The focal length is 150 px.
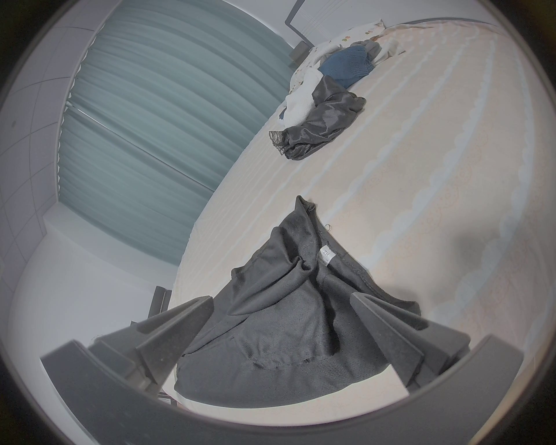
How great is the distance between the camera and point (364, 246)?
131 mm

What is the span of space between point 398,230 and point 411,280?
0.145ft

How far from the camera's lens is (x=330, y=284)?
127mm

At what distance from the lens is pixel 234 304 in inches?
8.49

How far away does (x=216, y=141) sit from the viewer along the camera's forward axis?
1330 mm

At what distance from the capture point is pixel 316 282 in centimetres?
14.1

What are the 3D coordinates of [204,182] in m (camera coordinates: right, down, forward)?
(-0.828, -0.459, 1.556)

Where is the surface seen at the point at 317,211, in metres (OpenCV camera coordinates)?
(0.055, -0.016, 0.202)

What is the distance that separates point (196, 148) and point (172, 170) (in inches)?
14.88

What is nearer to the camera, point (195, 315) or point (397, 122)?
point (195, 315)

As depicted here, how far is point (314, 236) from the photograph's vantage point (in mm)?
168

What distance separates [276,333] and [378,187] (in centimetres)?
19.6

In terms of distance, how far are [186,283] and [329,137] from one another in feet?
2.572

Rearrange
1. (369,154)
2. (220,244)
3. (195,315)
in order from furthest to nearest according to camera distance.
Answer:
(220,244) → (369,154) → (195,315)

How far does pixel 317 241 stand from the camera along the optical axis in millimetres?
172

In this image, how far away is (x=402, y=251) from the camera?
10.2 centimetres

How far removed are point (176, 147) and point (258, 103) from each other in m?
0.932

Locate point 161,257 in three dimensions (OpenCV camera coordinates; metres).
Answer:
(-1.929, 0.568, 2.073)

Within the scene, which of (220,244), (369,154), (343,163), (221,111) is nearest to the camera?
(369,154)

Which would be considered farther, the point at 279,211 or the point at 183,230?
the point at 183,230

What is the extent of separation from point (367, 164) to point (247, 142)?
1.507 meters

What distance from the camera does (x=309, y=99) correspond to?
26.0cm
